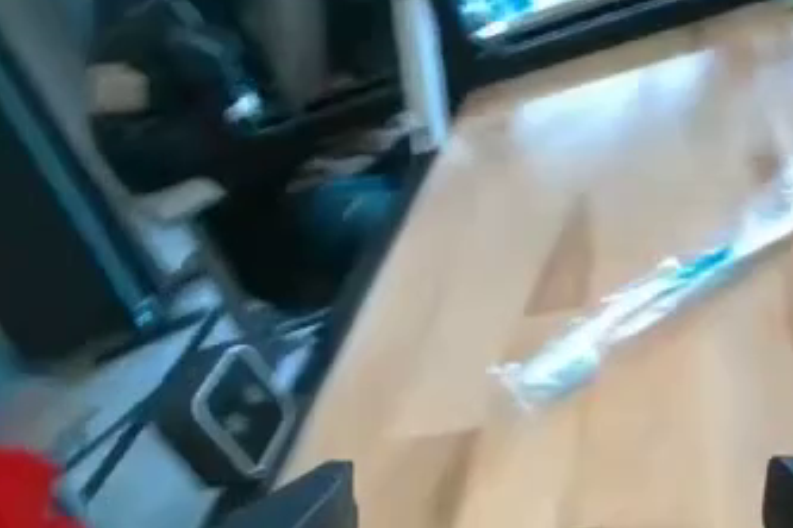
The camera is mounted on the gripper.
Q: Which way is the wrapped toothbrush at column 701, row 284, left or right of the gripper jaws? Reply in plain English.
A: With the gripper as reference, the wrapped toothbrush at column 701, row 284 sits to the right.
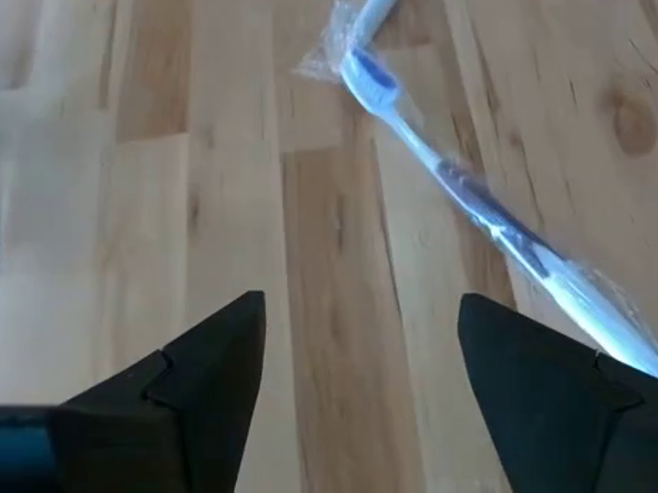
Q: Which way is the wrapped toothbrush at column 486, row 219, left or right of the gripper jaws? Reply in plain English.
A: With the gripper as reference, the wrapped toothbrush at column 486, row 219 sits to the right.
